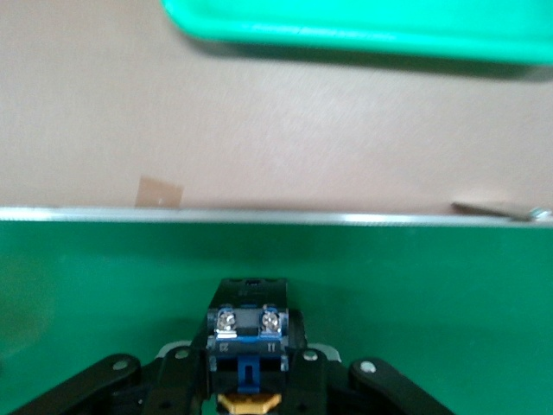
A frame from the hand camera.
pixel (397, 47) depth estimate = 17.9 centimetres
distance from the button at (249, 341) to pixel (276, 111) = 14.2 centimetres
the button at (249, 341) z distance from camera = 11.8 centimetres
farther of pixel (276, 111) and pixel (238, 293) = Pixel (276, 111)
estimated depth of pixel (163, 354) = 13.4 centimetres
